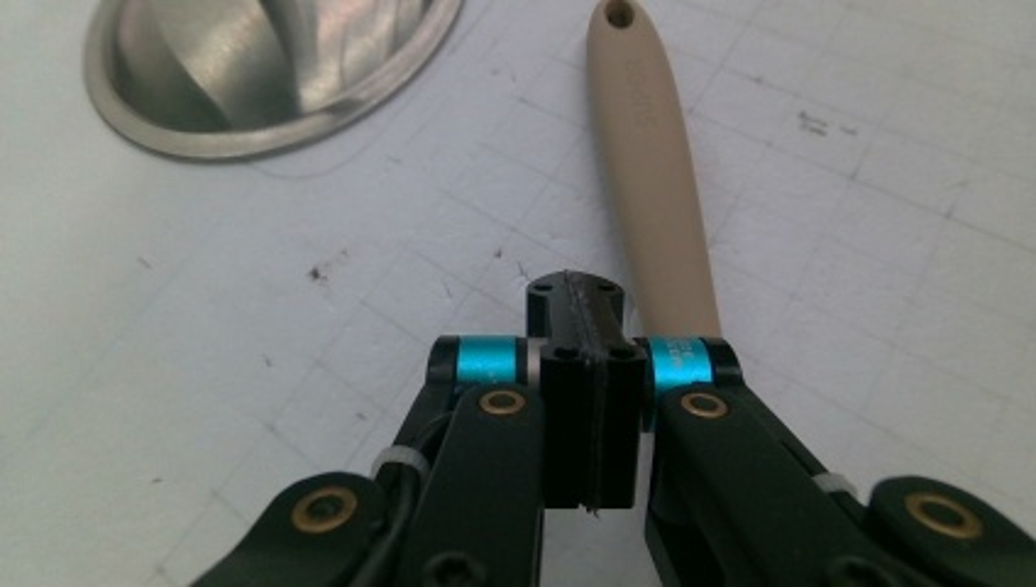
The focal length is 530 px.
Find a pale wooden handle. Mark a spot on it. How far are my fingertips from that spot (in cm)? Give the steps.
Where the fingertips would meet: at (563, 328), depth ~ 11.4 cm
Pale wooden handle: at (638, 116), depth ~ 14.1 cm
Ahead = object depth - fingertip depth = 14.1 - 11.4 = 2.7 cm
Right of the fingertips ~ 2.3 cm
Down from the fingertips ~ -5.5 cm
Straight-line distance = sqrt(ahead**2 + right**2 + down**2) = sqrt(2.7**2 + 2.3**2 + (-5.5)**2) = 6.5 cm
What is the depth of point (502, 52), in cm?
17.5
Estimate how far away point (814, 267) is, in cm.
13.4
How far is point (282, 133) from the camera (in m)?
0.17
